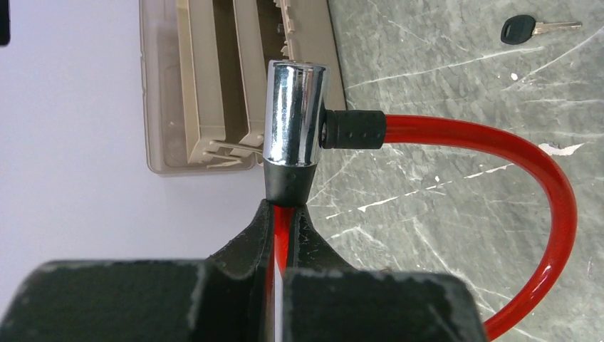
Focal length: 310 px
Is the camera more than 100 centimetres away from the point at (274, 54)? Write 1 for yes and 0 for no.
0
need distance the point at (99, 52) to the point at (239, 120)
In centimeters, please. Leave out the unit.
41.0
Answer this for the image: the point at (65, 179) closer to the camera than the point at (294, 175)? Write 1 for yes and 0 for no.
0
Would you say the point at (229, 38) lies more than 100 centimetres from where the camera is? Write 1 for yes and 0 for no.
0
When you look at this photo, can you tell me which of the two, the point at (239, 120) or the point at (99, 52), is positioned farther away from the camera that took it?
point at (99, 52)
